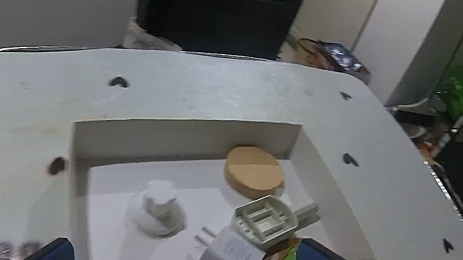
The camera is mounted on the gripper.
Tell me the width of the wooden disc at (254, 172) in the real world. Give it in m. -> 0.066 metres
